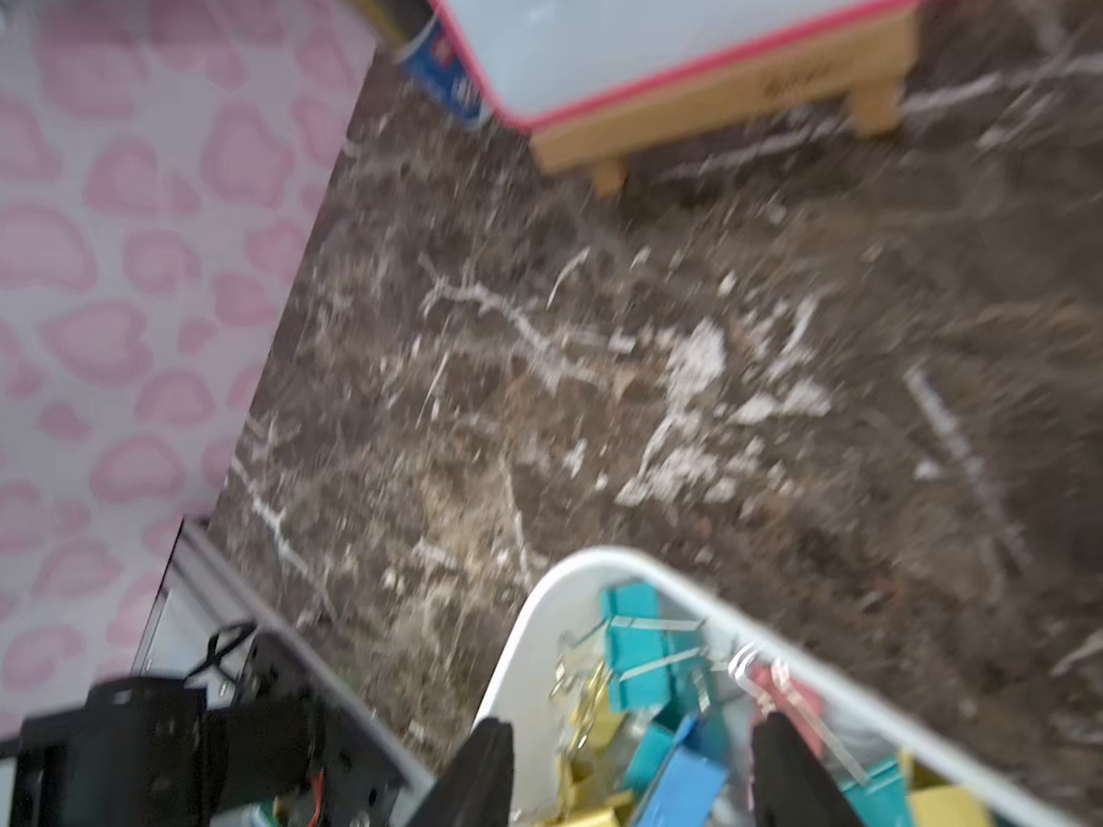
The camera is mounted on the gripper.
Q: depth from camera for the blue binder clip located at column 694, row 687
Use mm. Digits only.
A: 232
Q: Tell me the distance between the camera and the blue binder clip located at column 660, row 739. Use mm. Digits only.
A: 213
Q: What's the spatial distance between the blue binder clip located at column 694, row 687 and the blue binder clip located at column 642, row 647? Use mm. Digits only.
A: 28
